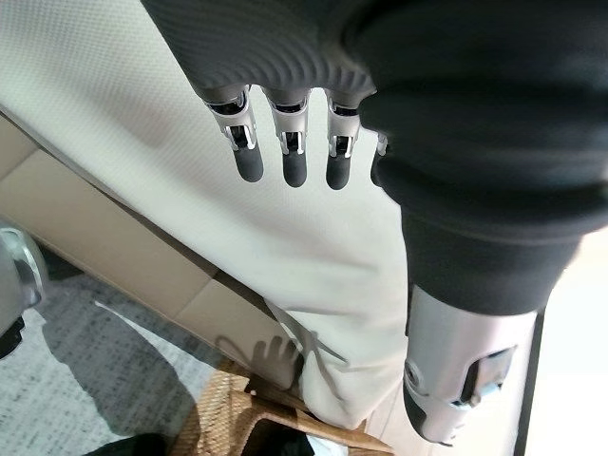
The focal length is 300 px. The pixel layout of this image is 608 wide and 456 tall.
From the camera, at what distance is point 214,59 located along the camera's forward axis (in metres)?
0.075

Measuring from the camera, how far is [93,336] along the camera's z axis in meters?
0.503

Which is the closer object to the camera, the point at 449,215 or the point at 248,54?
the point at 449,215

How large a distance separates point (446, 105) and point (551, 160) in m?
0.017

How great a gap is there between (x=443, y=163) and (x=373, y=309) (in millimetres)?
326

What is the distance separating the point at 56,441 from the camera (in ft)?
1.526

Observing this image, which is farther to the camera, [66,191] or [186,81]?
[66,191]

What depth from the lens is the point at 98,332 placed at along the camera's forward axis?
0.507 m

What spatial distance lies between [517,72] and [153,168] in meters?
0.295

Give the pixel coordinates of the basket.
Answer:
(238, 409)

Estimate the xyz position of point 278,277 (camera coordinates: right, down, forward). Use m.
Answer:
(-0.035, 0.037, 0.335)

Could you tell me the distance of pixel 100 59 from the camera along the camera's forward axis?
0.720ft

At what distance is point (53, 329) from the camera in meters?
0.472

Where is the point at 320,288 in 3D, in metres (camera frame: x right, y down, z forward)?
(0.012, 0.051, 0.345)

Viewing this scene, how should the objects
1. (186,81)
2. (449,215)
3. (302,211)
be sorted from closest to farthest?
(449,215), (186,81), (302,211)

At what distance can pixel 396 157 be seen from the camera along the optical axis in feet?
0.194

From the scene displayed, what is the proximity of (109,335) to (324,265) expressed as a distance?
431 millimetres

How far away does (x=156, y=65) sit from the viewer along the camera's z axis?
0.726 feet
